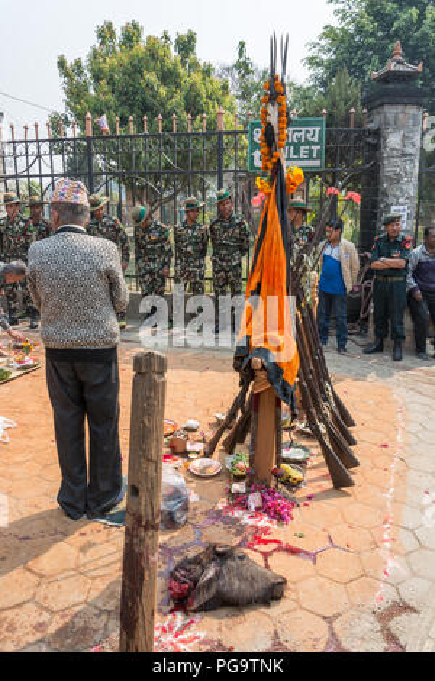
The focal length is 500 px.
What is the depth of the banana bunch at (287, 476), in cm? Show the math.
Edges: (275, 468), (302, 482)
Physical size ~ 23.2 cm
Size in the image = sqrt((302 - 275)**2 + (482 - 468)**2) = 30 px
Distance = focal length * physical size / size in the image = 500 * 23.2 / 30 = 386.7 cm
